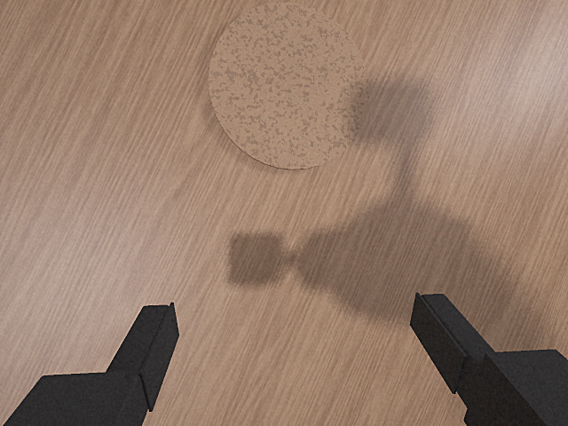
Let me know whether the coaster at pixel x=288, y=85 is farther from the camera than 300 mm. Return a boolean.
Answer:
False
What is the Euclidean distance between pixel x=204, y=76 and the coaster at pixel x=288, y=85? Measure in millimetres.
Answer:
About 49 mm
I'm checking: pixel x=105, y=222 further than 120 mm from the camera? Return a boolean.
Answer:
True
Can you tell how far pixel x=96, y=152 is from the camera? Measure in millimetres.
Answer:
About 161 mm
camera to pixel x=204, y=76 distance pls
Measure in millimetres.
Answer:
About 170 mm
